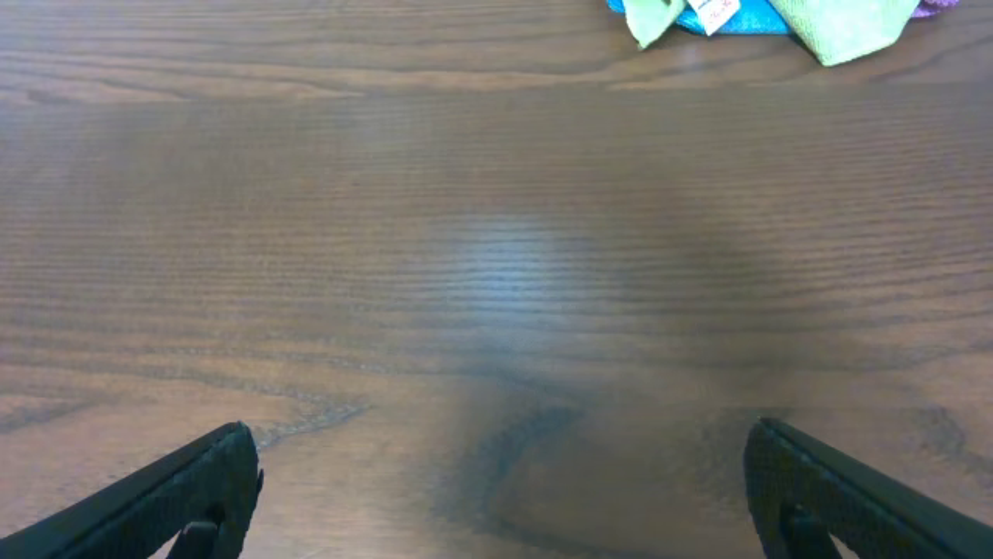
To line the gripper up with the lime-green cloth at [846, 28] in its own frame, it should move 19 centimetres right and 8 centimetres up.
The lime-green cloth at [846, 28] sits 31 centimetres from the gripper's fingertips.
